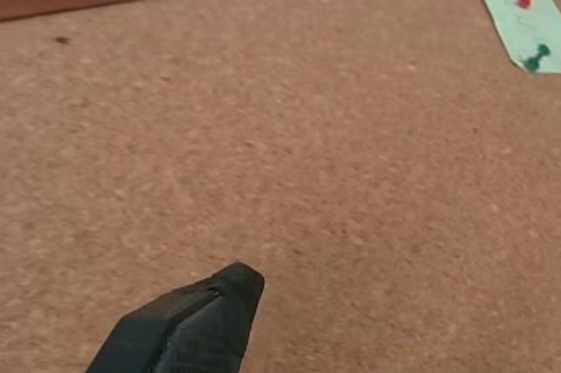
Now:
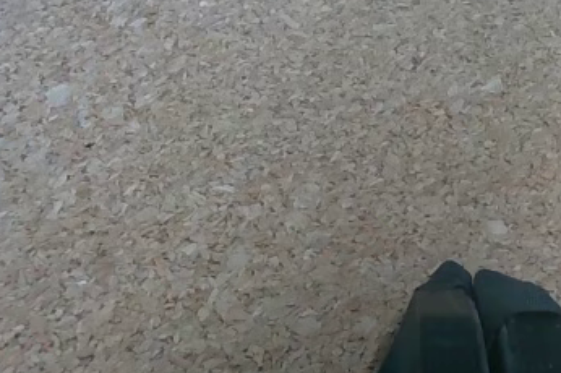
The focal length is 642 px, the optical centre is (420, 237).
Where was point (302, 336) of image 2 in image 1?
[407, 220]
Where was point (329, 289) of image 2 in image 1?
[421, 207]
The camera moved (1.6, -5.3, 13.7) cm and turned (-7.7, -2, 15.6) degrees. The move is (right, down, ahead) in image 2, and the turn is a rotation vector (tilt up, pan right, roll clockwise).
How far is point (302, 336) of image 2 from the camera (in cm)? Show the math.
In image 1: (407, 220)
Lens distortion: small
Without the rotation = (407, 220) rotated by (7.7, 2, -15.6) degrees = (413, 135)
Shift in y = 135 - 336 = -201 px
Pixels from centre = 135 - 237 = -102 px
Depth = (focal length * move down - pixels from centre * move ahead) / shift = (642 * (-5.3) - (-102) * 13.7) / (-201) = (-3402.6 - (-1397.4)) / (-201) = -2005.2 / (-201) = 10.0 cm
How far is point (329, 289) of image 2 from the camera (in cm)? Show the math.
In image 1: (421, 207)
Lens distortion: small
Without the rotation = (421, 207) rotated by (7.7, 2, -15.6) degrees = (423, 118)
Shift in y = 118 - 289 = -171 px
Pixels from centre = 118 - 237 = -119 px
Depth = (focal length * move down - pixels from centre * move ahead) / shift = (642 * (-5.3) - (-119) * 13.7) / (-171) = (-3402.6 - (-1630.3)) / (-171) = -1772.3 / (-171) = 10.4 cm
